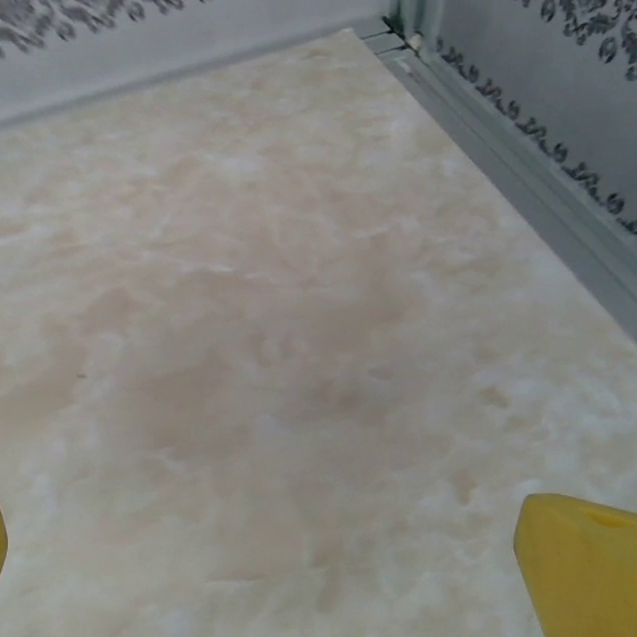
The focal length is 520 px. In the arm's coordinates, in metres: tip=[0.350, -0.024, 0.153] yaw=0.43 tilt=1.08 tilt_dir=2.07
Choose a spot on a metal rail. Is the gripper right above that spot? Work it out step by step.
Metal rail: pixel (550, 186)
Spot straight below the gripper: (306, 619)
Gap right in the picture ≈ 0.193 m
Gap up in the picture ≈ 0.277 m
Picture right, in the arm's axes = (cos(yaw), sin(yaw)) = (cos(0.43), sin(0.43)) = (0.909, 0.417)
Picture up, in the arm's axes = (-sin(yaw), cos(yaw)) = (-0.417, 0.909)
Move = gap right · picture right + gap up · picture up = 0.193 · (0.909, 0.417) + 0.277 · (-0.417, 0.909) = (0.060, 0.332) m
Target = tip + move = (0.350, -0.024) + (0.060, 0.332) = (0.410, 0.308) m
Distance to move = √(0.060² + 0.332²) = 0.337 m
Lined up (within 0.02 m)? 0.337 ≥ 0.02, so no
